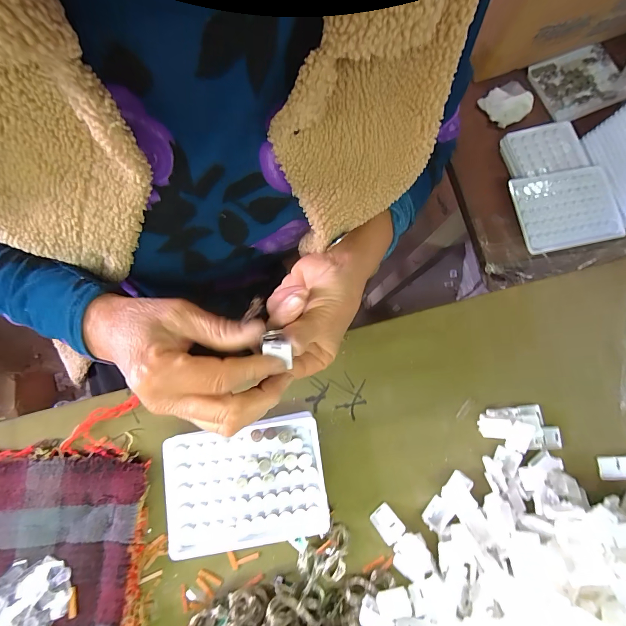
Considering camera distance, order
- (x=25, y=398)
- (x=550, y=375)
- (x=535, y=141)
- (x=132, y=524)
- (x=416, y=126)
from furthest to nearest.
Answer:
(x=25, y=398)
(x=535, y=141)
(x=550, y=375)
(x=132, y=524)
(x=416, y=126)

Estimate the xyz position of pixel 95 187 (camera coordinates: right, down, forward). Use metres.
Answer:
(-0.141, -0.081, 0.213)

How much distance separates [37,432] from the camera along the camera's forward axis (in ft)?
0.931

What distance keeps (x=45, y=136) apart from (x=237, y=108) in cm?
11.1

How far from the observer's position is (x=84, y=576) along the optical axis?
24.9 centimetres

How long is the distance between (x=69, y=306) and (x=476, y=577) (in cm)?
39.0

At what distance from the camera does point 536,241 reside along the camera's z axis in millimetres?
390

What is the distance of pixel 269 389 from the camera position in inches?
8.22

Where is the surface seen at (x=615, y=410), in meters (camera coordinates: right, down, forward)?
(0.295, 0.096, 0.315)

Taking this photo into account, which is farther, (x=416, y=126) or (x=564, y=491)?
(x=564, y=491)

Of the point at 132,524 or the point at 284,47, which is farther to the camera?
the point at 132,524

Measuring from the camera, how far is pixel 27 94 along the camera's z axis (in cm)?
17.2

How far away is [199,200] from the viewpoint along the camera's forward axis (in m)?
0.250

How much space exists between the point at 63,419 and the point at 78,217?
0.613ft

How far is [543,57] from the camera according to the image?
0.457 m

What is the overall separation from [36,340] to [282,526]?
1088mm

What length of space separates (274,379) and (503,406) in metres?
0.247

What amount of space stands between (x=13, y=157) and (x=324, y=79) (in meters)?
0.190

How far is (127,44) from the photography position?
6.77 inches

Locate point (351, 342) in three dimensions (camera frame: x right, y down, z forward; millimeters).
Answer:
(39, 32, 328)

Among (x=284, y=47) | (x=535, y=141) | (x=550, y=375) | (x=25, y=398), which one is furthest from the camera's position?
(x=25, y=398)

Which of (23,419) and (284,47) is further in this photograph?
(23,419)

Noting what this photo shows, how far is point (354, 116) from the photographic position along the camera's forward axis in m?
0.240
